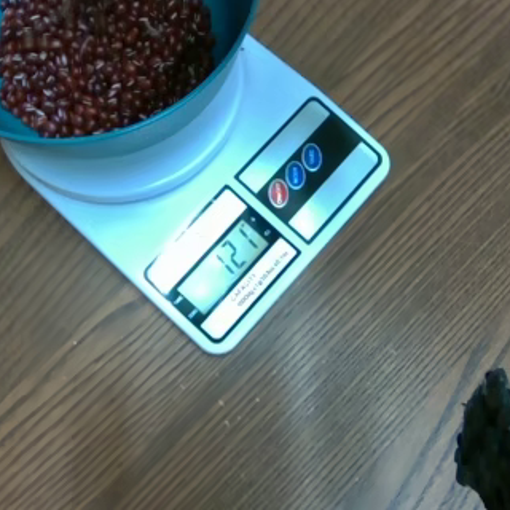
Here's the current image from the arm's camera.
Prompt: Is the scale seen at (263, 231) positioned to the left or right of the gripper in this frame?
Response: Right.

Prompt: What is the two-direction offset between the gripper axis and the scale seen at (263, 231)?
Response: Right 2.0 cm, down 5.5 cm.

